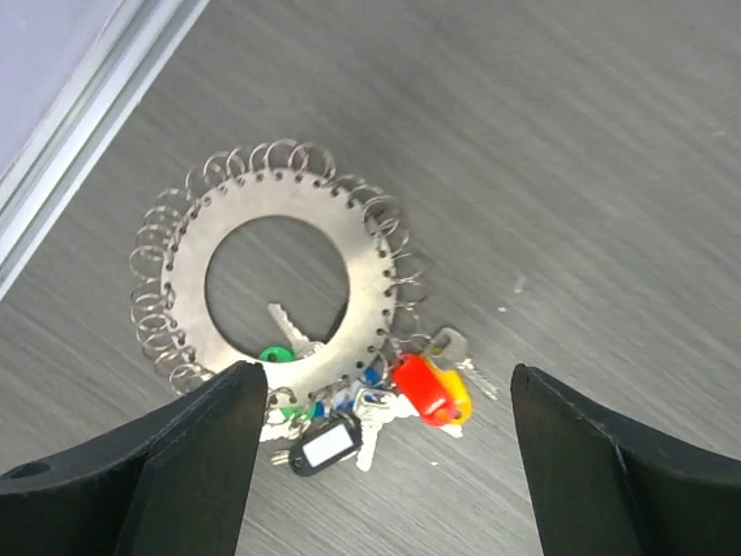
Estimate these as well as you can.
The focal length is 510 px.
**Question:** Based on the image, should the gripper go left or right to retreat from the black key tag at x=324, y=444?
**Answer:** Right.

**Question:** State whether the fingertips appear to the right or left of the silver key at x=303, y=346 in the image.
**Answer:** Right.

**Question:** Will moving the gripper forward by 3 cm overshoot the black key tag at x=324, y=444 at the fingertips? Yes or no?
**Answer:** No.

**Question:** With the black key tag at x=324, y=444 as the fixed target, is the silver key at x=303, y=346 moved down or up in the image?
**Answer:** Down.

